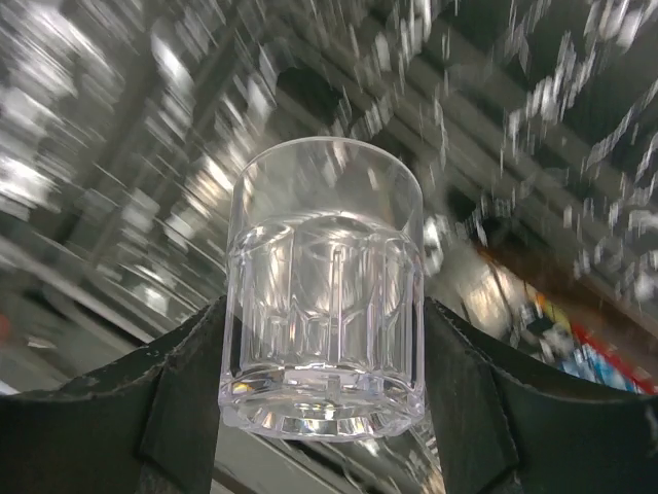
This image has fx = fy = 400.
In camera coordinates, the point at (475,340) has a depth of 0.10 meters.
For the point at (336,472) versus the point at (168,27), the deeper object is the point at (336,472).
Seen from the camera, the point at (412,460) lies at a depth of 0.37 meters.
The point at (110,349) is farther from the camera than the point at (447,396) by 0.24 meters.
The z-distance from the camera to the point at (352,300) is 0.12 meters.
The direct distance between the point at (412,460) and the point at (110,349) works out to 0.29 meters.
